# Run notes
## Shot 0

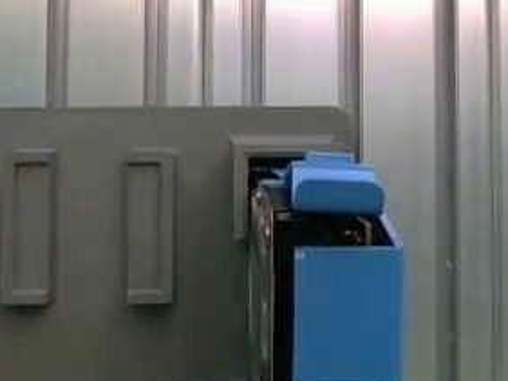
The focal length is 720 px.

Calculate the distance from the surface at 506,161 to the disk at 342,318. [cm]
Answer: 18.5
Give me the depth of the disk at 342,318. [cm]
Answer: 13.5
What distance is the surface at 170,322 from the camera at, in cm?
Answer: 28.7
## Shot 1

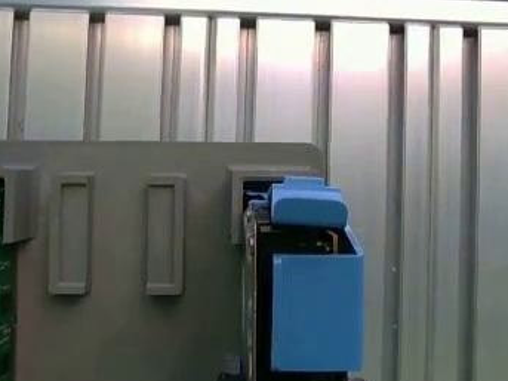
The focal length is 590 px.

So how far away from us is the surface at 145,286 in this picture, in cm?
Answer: 29.5
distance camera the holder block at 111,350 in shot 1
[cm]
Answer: 29.9
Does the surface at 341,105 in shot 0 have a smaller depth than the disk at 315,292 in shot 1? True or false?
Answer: False
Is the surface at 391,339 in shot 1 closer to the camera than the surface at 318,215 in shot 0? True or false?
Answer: False
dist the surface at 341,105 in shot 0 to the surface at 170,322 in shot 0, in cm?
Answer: 11.0
